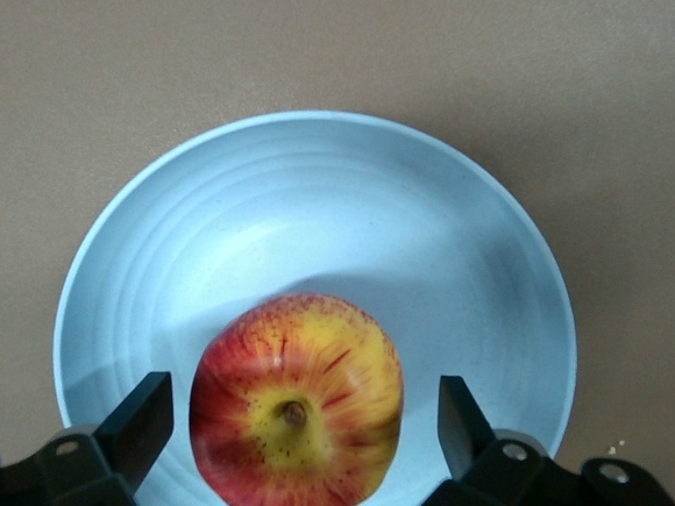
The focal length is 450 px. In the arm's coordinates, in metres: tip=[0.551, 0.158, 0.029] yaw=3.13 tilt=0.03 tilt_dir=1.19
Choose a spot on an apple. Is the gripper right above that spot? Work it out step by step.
Apple: pixel (297, 400)
Spot straight below the gripper: (307, 402)
Offset right in the picture ≈ 0.000 m
Offset up in the picture ≈ 0.014 m
Picture right, in the arm's axes = (cos(yaw), sin(yaw)) = (cos(3.13), sin(3.13)) = (-1.000, 0.012)
Picture up, in the arm's axes = (-sin(yaw), cos(yaw)) = (-0.012, -1.000)
Move = offset right × picture right + offset up × picture up = 0.000 × (-1.000, 0.012) + 0.014 × (-0.012, -1.000) = (0.000, -0.014) m
Target = tip + move = (0.551, 0.158) + (0.000, -0.014) = (0.551, 0.144) m
Distance to move = √(0.000² + (-0.014)²) = 0.014 m
Lined up (within 0.02 m)? 0.014 < 0.02, so yes
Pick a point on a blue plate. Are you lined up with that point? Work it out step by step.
Blue plate: pixel (356, 208)
Spot straight below the gripper: (307, 402)
Offset right in the picture ≈ 0.020 m
Offset up in the picture ≈ 0.069 m
Picture right, in the arm's axes = (cos(yaw), sin(yaw)) = (cos(3.13), sin(3.13)) = (-1.000, 0.012)
Picture up, in the arm's axes = (-sin(yaw), cos(yaw)) = (-0.012, -1.000)
Move = offset right × picture right + offset up × picture up = 0.020 × (-1.000, 0.012) + 0.069 × (-0.012, -1.000) = (-0.021, -0.069) m
Target = tip + move = (0.551, 0.158) + (-0.021, -0.069) = (0.530, 0.089) m
Distance to move = √((-0.021)² + (-0.069)²) = 0.072 m
Lined up (within 0.02 m)? 0.072 ≥ 0.02, so no
